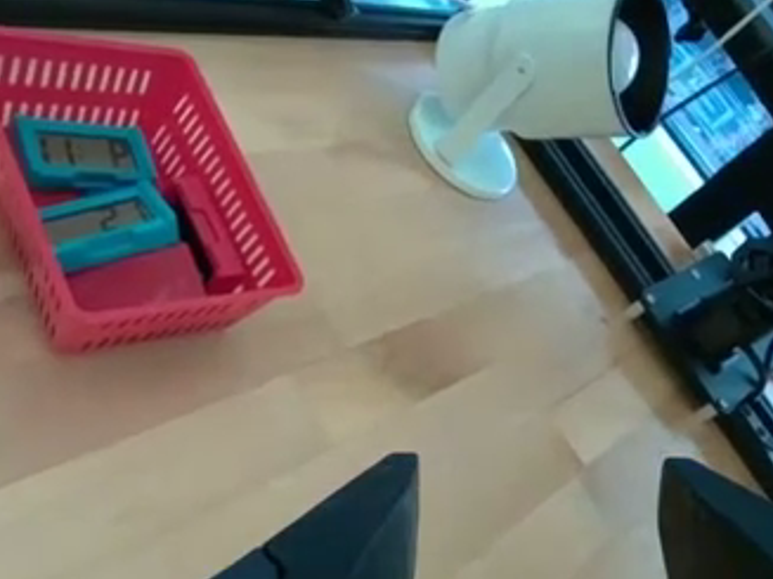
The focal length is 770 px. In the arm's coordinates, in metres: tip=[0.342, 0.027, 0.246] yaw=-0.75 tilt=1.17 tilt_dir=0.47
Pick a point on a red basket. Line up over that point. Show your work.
Red basket: at (213, 204)
Spot straight below the gripper: below the image
Error right in the image ≈ -0.008 m
Error up in the image ≈ 0.260 m
Image right, in the arm's axes = (cos(yaw), sin(yaw)) = (cos(-0.75), sin(-0.75)) = (0.732, -0.682)
Image up, in the arm's axes = (-sin(yaw), cos(yaw)) = (0.682, 0.732)
Move = error right × image right + error up × image up = -0.008 × (0.732, -0.682) + 0.260 × (0.682, 0.732) = (0.171, 0.196) m
Target = tip + move = (0.342, 0.027) + (0.171, 0.196) = (0.513, 0.223) m
Distance to move = √(0.171² + 0.196²) = 0.260 m
Lined up before moving (within 0.02 m)? 0.260 ≥ 0.02, so no
